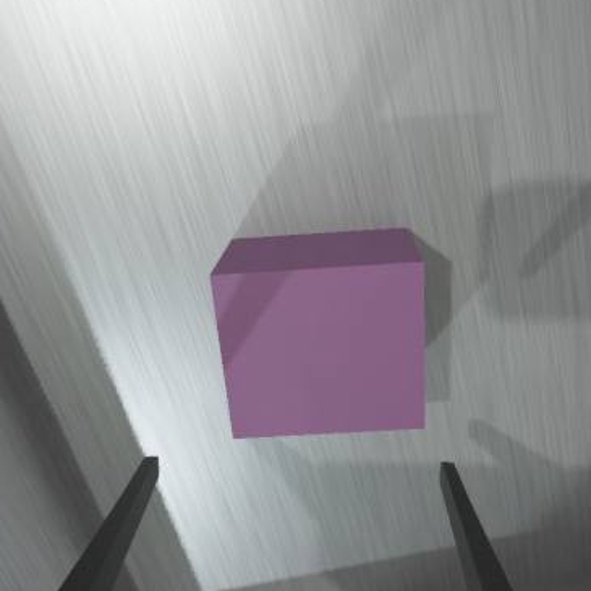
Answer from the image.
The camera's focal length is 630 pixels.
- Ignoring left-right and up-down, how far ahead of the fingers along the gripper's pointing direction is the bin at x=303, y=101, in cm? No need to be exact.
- The bin at x=303, y=101 is 5 centimeters ahead.
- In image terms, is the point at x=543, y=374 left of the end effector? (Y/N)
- N
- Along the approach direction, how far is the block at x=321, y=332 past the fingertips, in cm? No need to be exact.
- 1 centimeter or so.
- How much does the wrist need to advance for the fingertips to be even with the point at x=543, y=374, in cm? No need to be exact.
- Close to 5 centimeters.
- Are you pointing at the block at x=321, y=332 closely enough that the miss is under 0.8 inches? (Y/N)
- N
